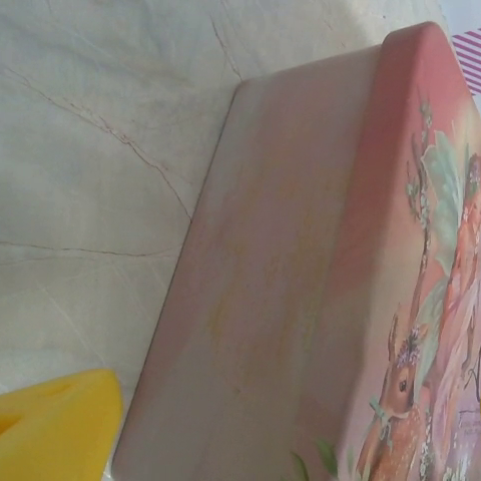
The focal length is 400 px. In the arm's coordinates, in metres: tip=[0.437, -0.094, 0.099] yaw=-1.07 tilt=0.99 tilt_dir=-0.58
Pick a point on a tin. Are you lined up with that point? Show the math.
Tin: pixel (314, 281)
Going straight down, the gripper lands at: (126, 336)
Offset right in the image ≈ 0.018 m
Offset up in the image ≈ 0.023 m
Image right, in the arm's axes = (cos(yaw), sin(yaw)) = (cos(-1.07), sin(-1.07)) = (0.480, -0.877)
Image up, in the arm's axes = (-sin(yaw), cos(yaw)) = (0.877, 0.480)
Move = offset right * image right + offset up * image up = 0.018 * (0.480, -0.877) + 0.023 * (0.877, 0.480) = (0.029, -0.005) m
Target = tip + move = (0.437, -0.094) + (0.029, -0.005) = (0.466, -0.099) m
Distance to move = sqrt(0.029^2 + (-0.005)^2) = 0.029 m
Lined up (within 0.02 m)? 0.029 >= 0.02, so no
